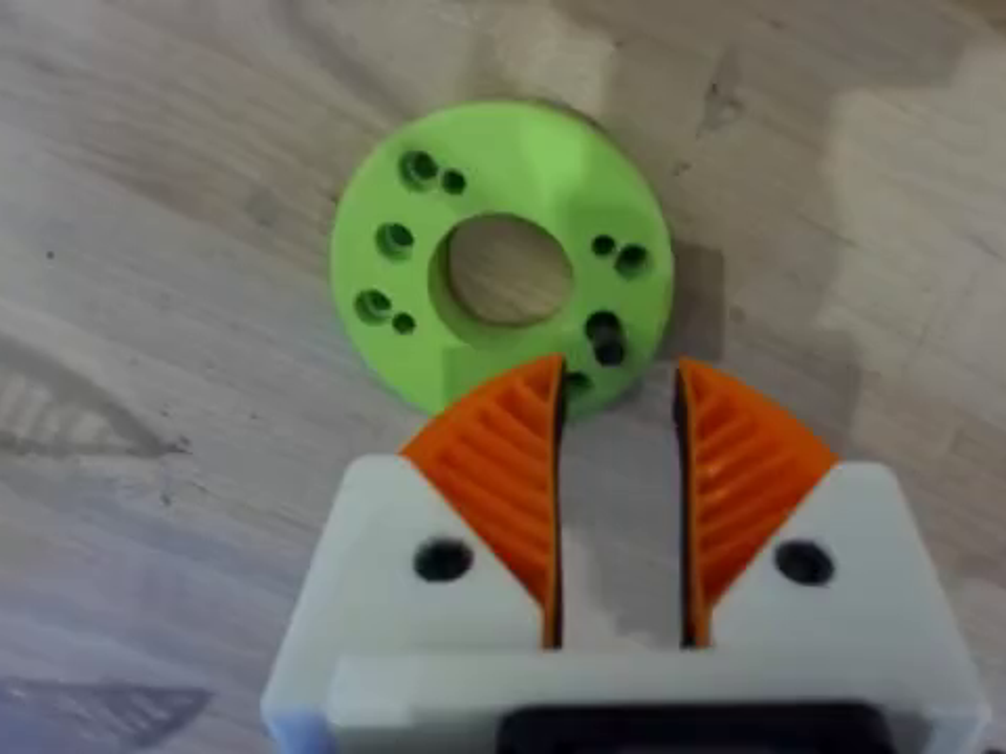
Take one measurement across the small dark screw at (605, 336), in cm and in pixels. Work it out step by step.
Real span ≈ 1.4 cm
Endpoints: (605, 313), (605, 365)
Span in the image = 365 - 313 = 52 px
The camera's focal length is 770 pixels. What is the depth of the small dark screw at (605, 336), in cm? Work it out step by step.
Distance from the camera = focal length × real span / span in the image = 770 × 1.4 / 52 = 20.7 cm
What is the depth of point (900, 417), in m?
0.234
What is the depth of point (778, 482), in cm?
16.3
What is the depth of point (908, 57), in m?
0.193
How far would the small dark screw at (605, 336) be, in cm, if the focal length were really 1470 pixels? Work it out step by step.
Distance from the camera = focal length × real span / span in the image = 1470 × 1.4 / 52 = 39.6 cm
